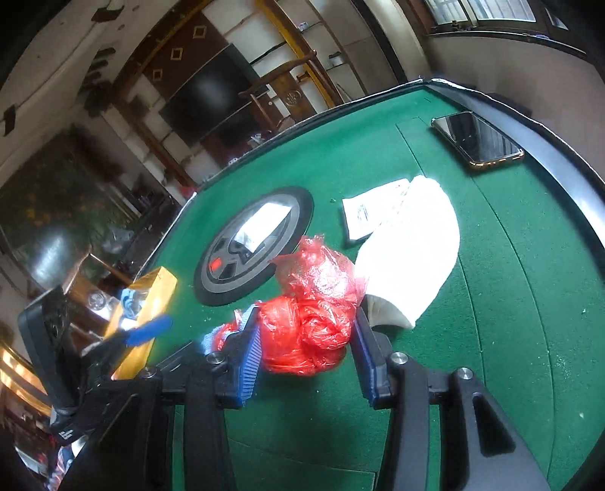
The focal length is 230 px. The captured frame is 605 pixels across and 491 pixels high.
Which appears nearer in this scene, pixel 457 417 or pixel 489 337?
pixel 457 417

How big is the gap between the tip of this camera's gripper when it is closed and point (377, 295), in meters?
0.04

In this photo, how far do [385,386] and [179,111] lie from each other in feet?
9.78

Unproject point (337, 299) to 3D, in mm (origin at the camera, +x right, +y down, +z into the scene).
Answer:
(15, 20, 105)

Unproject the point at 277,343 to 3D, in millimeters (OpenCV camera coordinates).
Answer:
(-12, 40, 101)

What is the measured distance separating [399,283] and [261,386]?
138 millimetres

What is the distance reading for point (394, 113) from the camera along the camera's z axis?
1.278 feet

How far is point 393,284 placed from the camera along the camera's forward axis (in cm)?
13.2

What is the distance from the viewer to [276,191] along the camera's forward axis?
0.40 metres

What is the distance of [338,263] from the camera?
11.7 centimetres

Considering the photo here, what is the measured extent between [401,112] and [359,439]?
0.51 meters

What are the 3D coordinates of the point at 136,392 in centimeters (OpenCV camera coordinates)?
(-5.4, 4.4, 5.1)

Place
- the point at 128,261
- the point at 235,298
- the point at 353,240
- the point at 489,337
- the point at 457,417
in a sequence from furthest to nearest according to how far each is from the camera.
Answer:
the point at 128,261
the point at 235,298
the point at 353,240
the point at 489,337
the point at 457,417

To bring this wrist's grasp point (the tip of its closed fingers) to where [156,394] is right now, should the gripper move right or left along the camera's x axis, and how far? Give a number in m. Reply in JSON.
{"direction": "left", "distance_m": 0.048}

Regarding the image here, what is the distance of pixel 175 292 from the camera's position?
0.37 metres

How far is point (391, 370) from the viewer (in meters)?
0.07

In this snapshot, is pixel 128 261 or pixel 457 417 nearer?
pixel 457 417

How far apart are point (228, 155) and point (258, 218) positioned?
266.3 centimetres

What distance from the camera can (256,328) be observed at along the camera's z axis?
9.9 cm

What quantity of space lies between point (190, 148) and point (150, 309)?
2.85 m

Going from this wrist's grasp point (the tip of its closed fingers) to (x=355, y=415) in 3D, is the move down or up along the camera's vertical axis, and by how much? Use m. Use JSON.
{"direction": "down", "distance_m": 0.066}

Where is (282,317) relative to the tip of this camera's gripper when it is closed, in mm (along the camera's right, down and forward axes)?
(-11, -8, -25)

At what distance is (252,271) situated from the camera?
0.28 metres

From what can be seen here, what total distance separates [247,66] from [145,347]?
242.7cm

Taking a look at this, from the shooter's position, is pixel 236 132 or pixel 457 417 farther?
pixel 236 132

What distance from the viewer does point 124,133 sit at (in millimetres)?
2171

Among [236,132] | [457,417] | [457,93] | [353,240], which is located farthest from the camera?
[236,132]
